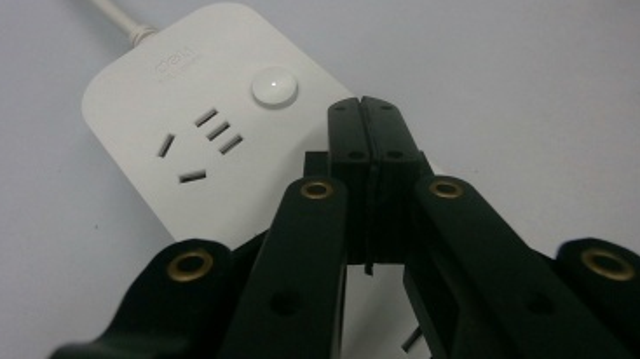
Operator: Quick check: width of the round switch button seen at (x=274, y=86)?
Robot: 1.4cm.
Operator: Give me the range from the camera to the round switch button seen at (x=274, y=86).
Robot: 12.1cm.
